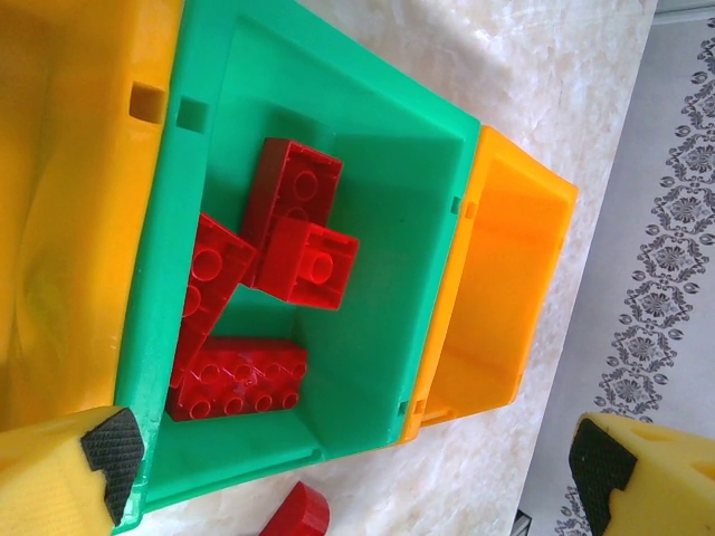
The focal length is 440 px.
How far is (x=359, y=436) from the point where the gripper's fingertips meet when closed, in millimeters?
111

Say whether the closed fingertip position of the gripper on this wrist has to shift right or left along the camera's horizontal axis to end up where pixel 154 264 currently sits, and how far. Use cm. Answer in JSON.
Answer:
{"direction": "left", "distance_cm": 4.6}

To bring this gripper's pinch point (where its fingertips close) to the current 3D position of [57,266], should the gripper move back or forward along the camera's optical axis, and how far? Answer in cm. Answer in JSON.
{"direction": "forward", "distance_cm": 1.7}

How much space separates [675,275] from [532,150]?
293 mm

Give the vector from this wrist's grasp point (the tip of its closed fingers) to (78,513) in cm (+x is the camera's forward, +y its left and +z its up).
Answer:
(-1.8, 4.8, -0.8)

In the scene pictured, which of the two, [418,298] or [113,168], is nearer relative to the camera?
[113,168]

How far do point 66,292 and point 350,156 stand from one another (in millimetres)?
138

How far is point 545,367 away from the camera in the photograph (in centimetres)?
53.9

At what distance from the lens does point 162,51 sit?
0.299 ft

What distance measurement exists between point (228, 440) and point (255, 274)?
0.074 metres

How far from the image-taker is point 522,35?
31.6 centimetres

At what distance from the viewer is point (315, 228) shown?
0.556 ft

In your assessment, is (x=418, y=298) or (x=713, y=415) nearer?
(x=418, y=298)

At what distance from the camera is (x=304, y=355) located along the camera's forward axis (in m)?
0.222

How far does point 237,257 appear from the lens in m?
0.177

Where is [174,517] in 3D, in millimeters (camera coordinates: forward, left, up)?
(222, 89, -125)

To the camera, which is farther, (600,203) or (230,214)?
(600,203)

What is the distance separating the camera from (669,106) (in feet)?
1.699

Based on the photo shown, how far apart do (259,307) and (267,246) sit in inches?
1.84

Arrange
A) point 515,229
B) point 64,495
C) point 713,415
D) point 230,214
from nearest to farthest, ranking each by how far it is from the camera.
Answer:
point 64,495
point 230,214
point 515,229
point 713,415

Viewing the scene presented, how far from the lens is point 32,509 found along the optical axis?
65mm

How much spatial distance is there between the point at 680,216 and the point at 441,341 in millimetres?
481

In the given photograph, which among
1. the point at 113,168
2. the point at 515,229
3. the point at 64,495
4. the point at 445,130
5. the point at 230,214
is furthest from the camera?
the point at 515,229

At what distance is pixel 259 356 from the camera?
0.203 meters

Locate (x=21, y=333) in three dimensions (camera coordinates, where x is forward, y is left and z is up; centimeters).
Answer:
(13.7, 10.3, -1.9)

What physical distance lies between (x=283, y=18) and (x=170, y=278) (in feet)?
0.226

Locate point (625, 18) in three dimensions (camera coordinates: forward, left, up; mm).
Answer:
(428, -271, 249)
